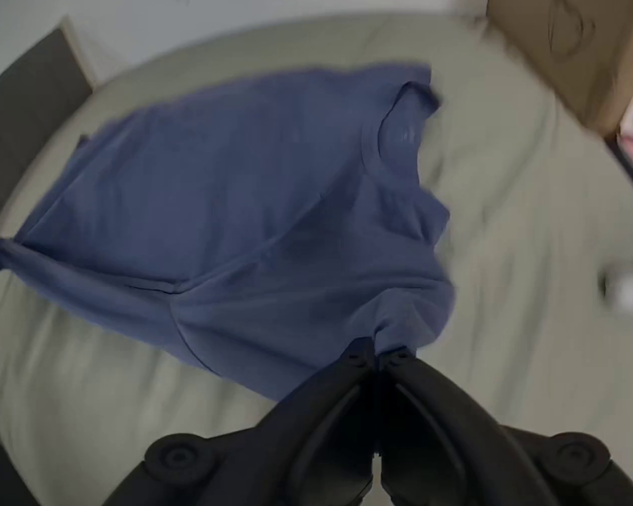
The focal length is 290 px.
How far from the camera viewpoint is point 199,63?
546mm

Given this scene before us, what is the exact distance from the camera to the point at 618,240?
160 mm

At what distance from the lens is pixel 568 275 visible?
0.163 metres

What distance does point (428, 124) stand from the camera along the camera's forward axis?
27.5cm

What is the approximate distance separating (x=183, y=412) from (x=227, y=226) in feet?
0.488

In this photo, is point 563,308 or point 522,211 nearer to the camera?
point 563,308

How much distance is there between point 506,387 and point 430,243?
0.385 feet

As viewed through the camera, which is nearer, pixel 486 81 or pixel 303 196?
pixel 303 196

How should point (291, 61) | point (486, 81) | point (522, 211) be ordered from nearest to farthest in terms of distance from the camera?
1. point (522, 211)
2. point (486, 81)
3. point (291, 61)

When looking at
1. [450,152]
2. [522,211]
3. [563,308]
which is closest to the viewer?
[563,308]

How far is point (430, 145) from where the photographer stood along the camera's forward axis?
0.846 feet

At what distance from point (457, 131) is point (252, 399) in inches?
12.39

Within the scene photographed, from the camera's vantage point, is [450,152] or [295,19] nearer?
[450,152]

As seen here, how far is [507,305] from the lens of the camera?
0.169m

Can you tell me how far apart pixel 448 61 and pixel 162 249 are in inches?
18.71

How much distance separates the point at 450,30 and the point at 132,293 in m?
0.712

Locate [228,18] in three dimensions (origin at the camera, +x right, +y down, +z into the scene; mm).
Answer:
(-319, -707, 669)

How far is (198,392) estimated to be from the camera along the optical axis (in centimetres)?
18.7

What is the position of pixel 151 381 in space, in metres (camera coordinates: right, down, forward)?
(-0.136, 0.104, 0.196)

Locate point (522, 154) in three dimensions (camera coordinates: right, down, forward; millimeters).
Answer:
(213, -102, 230)

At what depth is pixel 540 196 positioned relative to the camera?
0.202 m

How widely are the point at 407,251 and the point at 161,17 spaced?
1.095m

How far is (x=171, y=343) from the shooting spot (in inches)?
7.80
